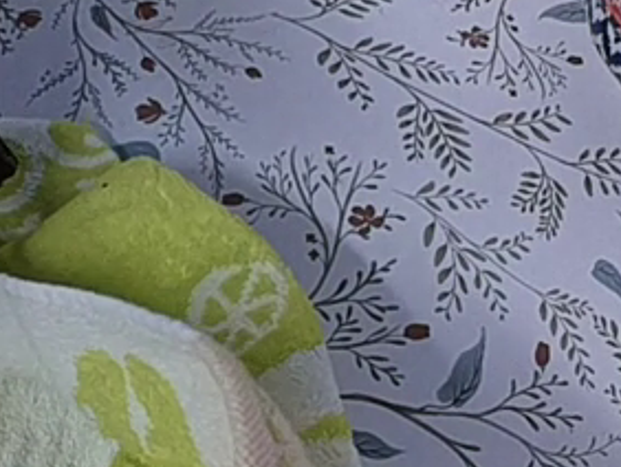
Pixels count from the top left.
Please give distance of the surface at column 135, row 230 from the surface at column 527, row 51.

about 8.2 inches

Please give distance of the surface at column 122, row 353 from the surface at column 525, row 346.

about 6.2 inches

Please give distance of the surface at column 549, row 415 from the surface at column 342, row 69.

about 6.5 inches

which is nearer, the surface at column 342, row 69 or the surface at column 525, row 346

the surface at column 525, row 346

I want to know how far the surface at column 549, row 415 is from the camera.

about 10.4 inches

